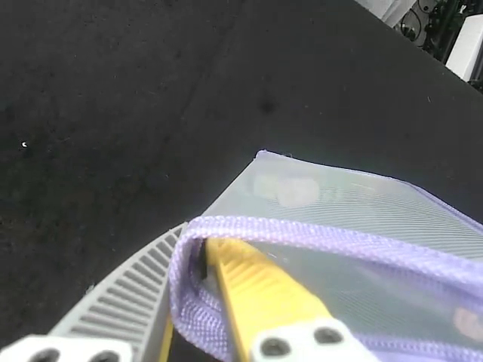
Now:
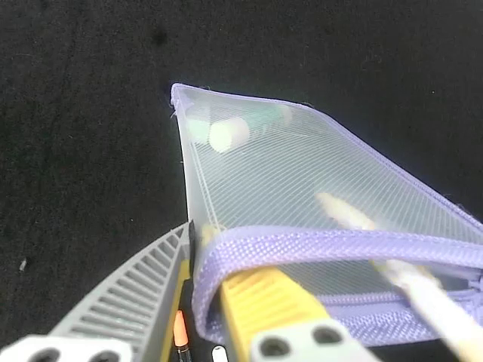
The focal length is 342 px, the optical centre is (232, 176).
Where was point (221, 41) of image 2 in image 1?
[321, 122]
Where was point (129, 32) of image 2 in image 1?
[244, 94]
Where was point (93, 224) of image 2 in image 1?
hidden
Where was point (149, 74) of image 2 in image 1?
[251, 135]
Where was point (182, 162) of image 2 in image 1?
hidden
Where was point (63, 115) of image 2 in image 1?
[166, 154]
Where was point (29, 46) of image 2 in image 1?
[154, 85]
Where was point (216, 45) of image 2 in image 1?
[316, 125]
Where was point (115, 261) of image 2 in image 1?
hidden
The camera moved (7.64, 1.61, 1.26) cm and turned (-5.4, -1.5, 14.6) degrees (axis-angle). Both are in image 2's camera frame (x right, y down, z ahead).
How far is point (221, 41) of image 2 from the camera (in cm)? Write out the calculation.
Same point in image 1: (321, 122)
Lens distortion: small
Without the rotation = (321, 122) rotated by (5.4, 1.5, -14.6) degrees = (311, 66)
Shift in x = 311 - 221 = 90 px
Pixels from centre = 311 - 232 = 79 px
Depth = (focal length * move right - pixels from centre * move ahead) / shift = (342 * 7.64 - 79 * 1.26) / 90 = (2612.88 - 99.54) / 90 = 2513.34 / 90 = 27.9 cm
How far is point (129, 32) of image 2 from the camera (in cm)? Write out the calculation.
Same point in image 1: (244, 94)
Lens distortion: small
Without the rotation = (244, 94) rotated by (5.4, 1.5, -14.6) degrees = (228, 58)
Shift in x = 228 - 129 = 99 px
Pixels from centre = 228 - 232 = -4 px
Depth = (focal length * move right - pixels from centre * move ahead) / shift = (342 * 7.64 - (-4) * 1.26) / 99 = (2612.88 - (-5.04)) / 99 = 2617.92 / 99 = 26.4 cm
